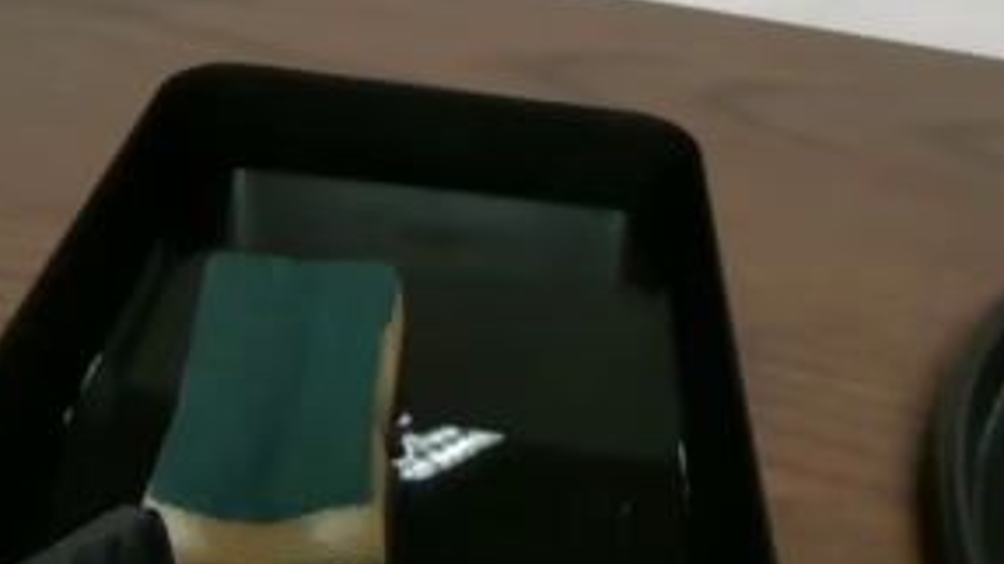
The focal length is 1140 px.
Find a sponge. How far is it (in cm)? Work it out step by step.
Location: (267, 488)
Endpoints: (177, 411), (387, 424)
Size in the image = √((387 − 177)² + (424 − 411)²) = 210 px
Physical size ≈ 5.3 cm
Distance from the camera = focal length × physical size ÷ size in the image = 1140 × 5.3 ÷ 210 = 28.8 cm
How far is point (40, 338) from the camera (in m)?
0.301
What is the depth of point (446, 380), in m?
0.345
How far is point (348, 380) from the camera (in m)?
0.307
